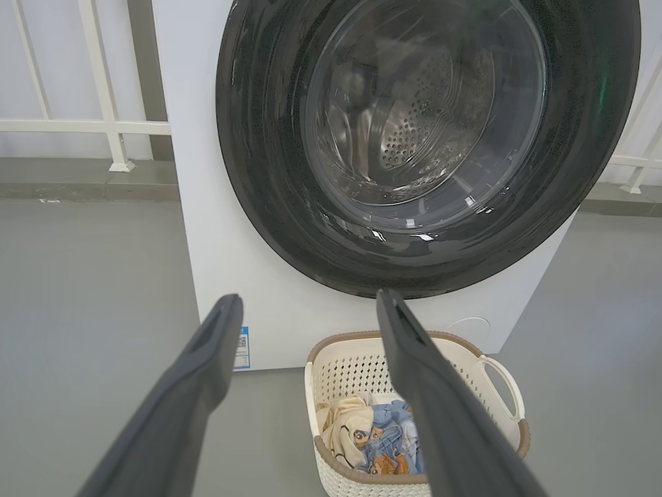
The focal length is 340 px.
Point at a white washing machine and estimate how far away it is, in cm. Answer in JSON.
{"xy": [398, 126], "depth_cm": 44.8}
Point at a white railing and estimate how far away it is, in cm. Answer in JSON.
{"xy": [109, 125], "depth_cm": 107.9}
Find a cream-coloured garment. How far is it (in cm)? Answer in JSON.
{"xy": [345, 415], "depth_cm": 48.6}
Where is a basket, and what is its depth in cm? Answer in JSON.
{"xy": [345, 370], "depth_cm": 56.0}
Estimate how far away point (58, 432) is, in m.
0.494
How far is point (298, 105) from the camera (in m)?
0.383
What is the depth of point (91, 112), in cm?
108.6
